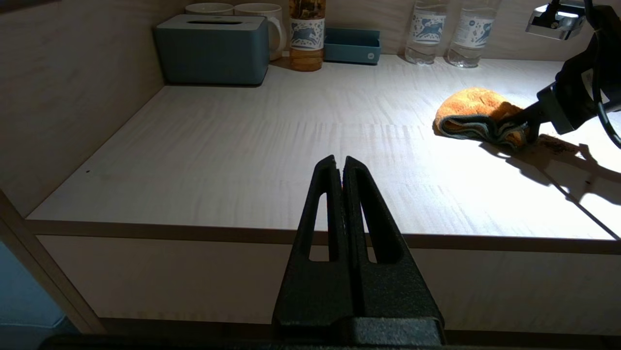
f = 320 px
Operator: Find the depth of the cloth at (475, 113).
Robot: 40.7 cm
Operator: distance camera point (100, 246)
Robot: 29.4 cm
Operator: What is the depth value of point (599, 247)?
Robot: 28.2 cm
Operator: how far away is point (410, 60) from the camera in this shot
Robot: 64.7 cm
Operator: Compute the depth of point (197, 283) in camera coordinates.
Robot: 32.7 cm
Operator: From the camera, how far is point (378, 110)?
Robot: 46.6 cm
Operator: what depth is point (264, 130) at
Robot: 41.1 cm
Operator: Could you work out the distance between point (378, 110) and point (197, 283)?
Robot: 33.4 cm
